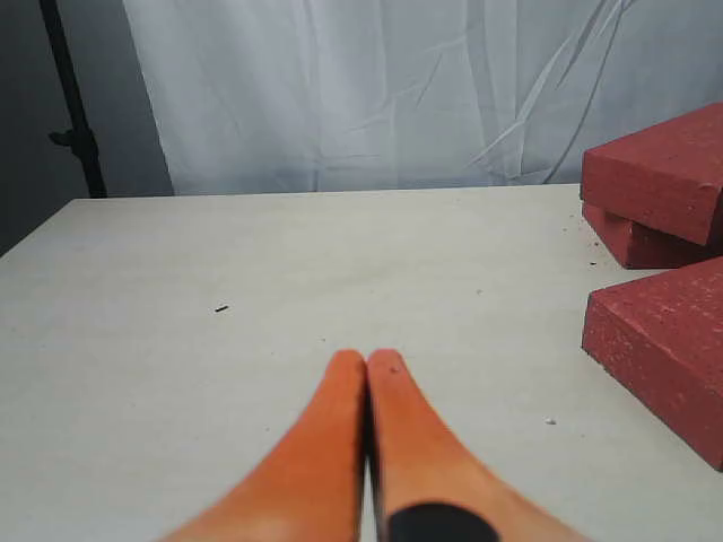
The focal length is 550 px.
> Estimate the distance from the camera to the stacked brick located at (661,169). Report lengths in millimeters. A rough figure will do. Leave out the unit.
450
> What depth would a depth sensor at the camera report for the bare pale tabletop located at (227,317) (millimeters)? A rough figure will do. Leave out the unit.
476
> In this image, is the spot at pixel (496,183) over 490 mm away from the camera? Write 1 for yes and 0 for no.
1
